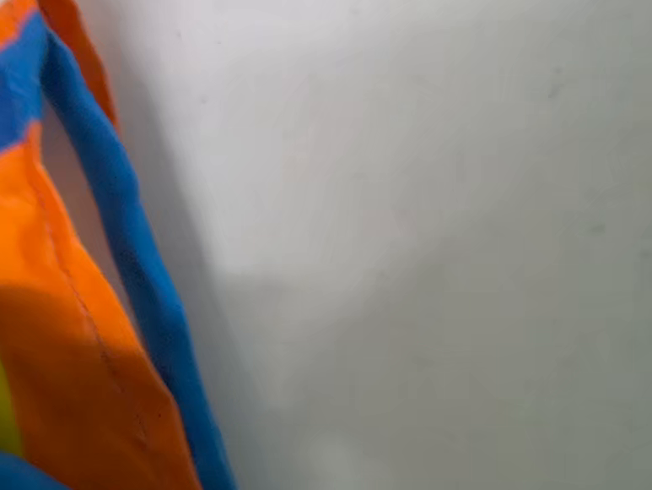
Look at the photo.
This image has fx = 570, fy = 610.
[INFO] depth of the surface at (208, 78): 14.5 cm
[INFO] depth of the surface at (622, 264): 12.5 cm
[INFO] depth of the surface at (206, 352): 13.3 cm
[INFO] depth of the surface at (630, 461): 11.9 cm
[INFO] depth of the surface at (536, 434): 12.2 cm
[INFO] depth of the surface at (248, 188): 13.9 cm
